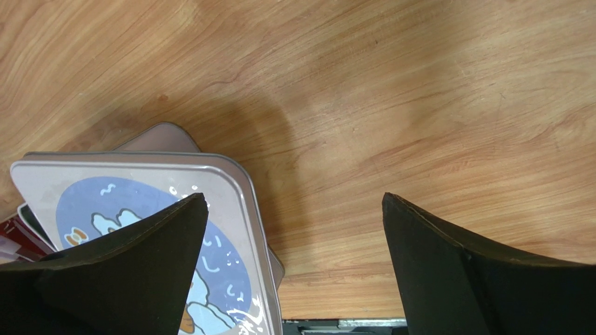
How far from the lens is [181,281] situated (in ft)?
0.38

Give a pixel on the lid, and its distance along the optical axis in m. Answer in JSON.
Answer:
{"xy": [126, 202], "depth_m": 0.194}

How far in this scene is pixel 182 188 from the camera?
0.570 ft

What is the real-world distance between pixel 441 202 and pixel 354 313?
6.15 inches

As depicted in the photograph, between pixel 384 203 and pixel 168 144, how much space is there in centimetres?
16.1

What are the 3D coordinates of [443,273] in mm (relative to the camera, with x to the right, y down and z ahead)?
(43, 31, 87)

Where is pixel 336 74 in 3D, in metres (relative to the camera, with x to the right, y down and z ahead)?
(0.024, -0.052, 0.169)

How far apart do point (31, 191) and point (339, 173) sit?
22.3 cm

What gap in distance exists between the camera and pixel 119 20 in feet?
0.64

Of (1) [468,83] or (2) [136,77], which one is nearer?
(1) [468,83]

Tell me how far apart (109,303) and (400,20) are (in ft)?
0.53

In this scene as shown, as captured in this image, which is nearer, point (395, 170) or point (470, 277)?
point (470, 277)

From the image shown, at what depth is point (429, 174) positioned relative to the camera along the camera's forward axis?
0.18m

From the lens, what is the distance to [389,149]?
0.18 meters

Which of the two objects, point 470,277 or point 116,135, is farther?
point 116,135

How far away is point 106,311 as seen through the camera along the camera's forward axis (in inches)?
2.82

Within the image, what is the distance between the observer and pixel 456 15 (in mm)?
138

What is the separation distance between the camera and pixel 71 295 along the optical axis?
6.1 cm
